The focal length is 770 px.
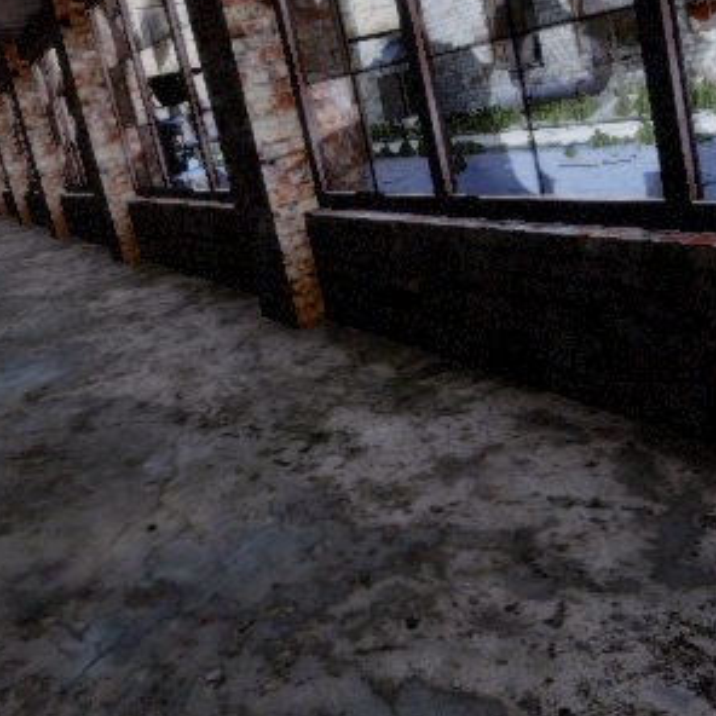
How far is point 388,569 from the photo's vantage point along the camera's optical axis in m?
2.46

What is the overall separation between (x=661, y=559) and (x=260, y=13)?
3.56m

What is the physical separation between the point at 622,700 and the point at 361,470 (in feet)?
4.43

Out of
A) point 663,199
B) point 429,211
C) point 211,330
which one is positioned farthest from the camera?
point 211,330

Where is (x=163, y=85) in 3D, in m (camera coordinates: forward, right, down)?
(53.46, -14.30, -20.03)

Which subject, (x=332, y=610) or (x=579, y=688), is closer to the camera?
(x=579, y=688)

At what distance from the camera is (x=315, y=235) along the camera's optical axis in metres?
4.66

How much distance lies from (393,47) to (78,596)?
3526 centimetres

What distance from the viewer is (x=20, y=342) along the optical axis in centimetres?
616

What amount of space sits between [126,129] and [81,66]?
831 mm

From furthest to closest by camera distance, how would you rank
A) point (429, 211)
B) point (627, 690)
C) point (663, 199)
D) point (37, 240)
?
point (37, 240)
point (429, 211)
point (663, 199)
point (627, 690)

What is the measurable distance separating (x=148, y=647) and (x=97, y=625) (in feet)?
0.80

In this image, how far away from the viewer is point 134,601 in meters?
2.59

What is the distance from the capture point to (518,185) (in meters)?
14.7

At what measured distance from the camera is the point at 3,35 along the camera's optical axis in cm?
1050

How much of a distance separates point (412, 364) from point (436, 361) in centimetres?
12

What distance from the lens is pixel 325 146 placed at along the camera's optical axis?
4.68 metres

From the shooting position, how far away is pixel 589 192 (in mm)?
12706

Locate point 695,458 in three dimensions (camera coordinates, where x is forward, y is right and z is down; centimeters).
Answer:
(265, 109, 29)

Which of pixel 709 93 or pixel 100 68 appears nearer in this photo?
pixel 100 68

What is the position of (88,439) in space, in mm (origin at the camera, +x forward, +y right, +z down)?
(3937, -1343, 364)

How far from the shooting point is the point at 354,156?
4.80 metres
